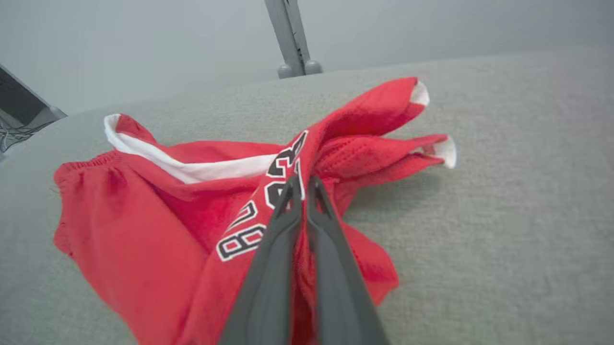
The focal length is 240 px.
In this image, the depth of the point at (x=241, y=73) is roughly 59.9cm.
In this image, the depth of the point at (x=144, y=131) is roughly 21.3cm.
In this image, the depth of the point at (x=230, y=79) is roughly 61.9cm.
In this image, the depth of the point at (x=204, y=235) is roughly 15.5cm.
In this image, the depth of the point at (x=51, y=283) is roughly 17.5cm.
